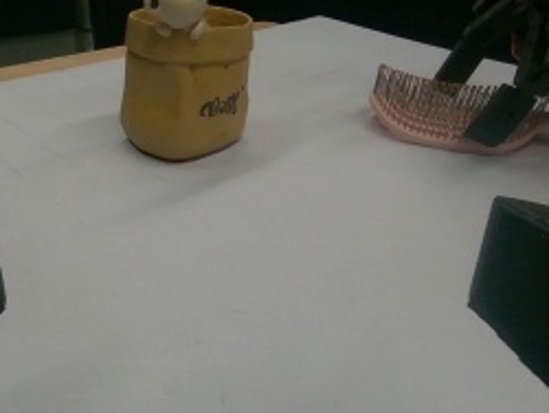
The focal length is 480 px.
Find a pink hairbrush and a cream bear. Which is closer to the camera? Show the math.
Pink hairbrush: pixel (427, 108), depth ≈ 34.5 cm
Cream bear: pixel (176, 3), depth ≈ 24.4 cm
Compare the depths: 24.4 < 34.5
Closer: cream bear
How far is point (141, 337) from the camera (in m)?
0.185
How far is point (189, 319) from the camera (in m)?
0.193
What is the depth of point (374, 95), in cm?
36.1
